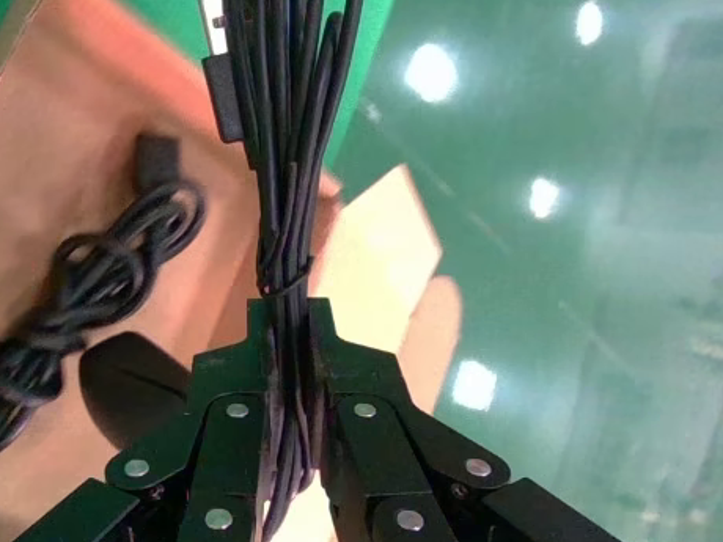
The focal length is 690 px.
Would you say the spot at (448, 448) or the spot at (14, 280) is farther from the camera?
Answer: The spot at (14, 280).
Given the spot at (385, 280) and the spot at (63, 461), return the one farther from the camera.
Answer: The spot at (385, 280).
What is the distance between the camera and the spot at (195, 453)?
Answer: 0.104 m.
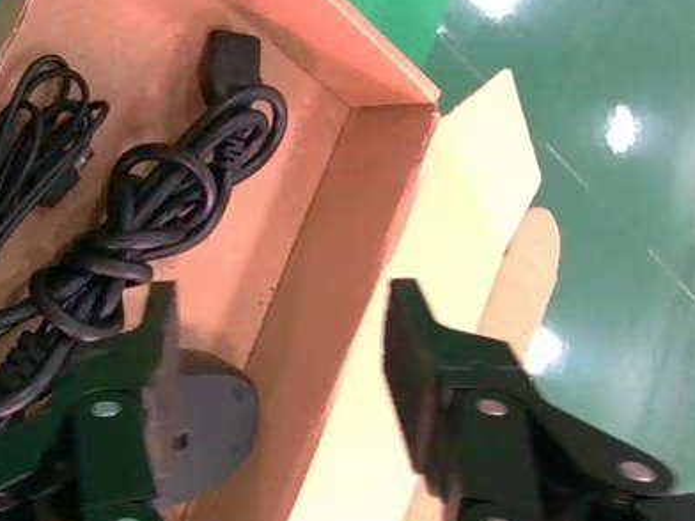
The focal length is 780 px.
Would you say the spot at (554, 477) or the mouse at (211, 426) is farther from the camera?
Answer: The mouse at (211, 426).
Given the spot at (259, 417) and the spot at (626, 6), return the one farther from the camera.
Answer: The spot at (626, 6).
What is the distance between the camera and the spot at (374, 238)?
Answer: 0.335 m.
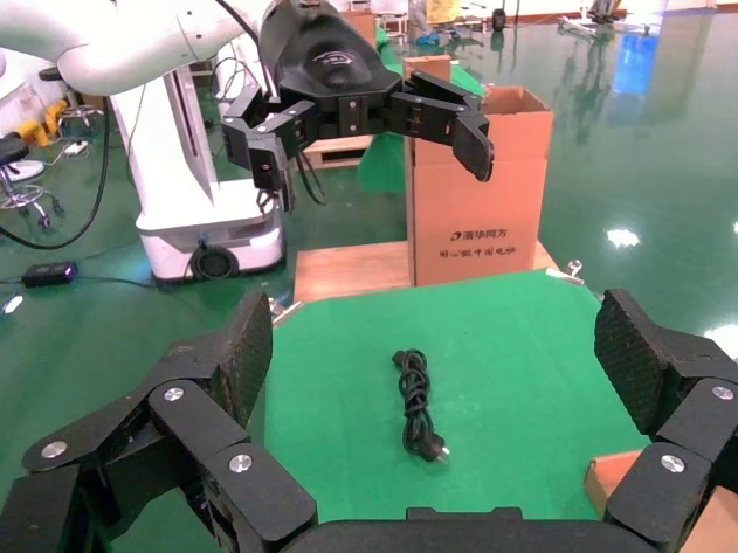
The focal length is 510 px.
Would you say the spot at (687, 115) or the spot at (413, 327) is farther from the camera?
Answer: The spot at (687, 115).
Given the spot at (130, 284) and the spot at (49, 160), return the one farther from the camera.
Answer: The spot at (49, 160).
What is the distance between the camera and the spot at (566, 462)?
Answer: 0.635 m.
